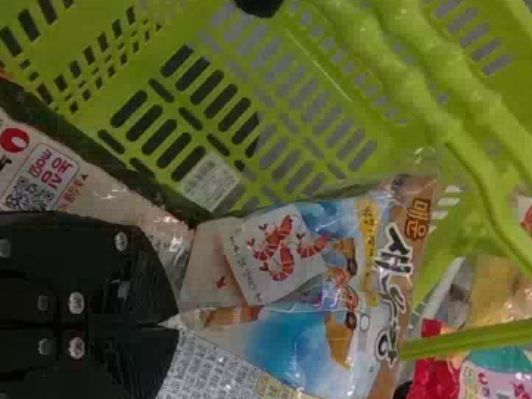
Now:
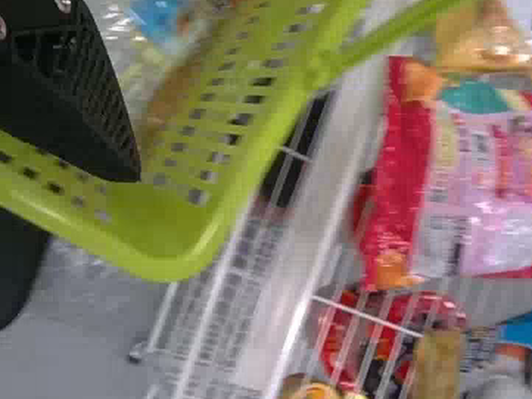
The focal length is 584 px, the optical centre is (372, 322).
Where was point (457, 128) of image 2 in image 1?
[481, 388]
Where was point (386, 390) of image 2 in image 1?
out of view
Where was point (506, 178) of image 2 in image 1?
out of view
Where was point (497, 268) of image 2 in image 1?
out of view
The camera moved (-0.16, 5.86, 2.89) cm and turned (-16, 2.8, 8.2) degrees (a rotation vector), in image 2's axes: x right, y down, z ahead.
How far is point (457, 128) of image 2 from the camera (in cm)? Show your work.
Match in image 1: (481, 388)
Lens distortion: small
With the camera's turn undone = (481, 388) rotated by (16, -2.8, -8.2) degrees = (449, 210)
Disparity in y = 210 − 128 = 82 px
Pixels from centre = 210 − 322 = -112 px
Depth = (focal length × move down − pixels from centre × move ahead) / disparity = (584 × 5.86 − (-112) × 2.89) / 82 = (3422.24 − (-323.68)) / 82 = 3745.92 / 82 = 45.7 cm
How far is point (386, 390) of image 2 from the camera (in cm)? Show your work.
Match in image 1: out of view, so can't triangulate
Depth ≈ 58.7 cm
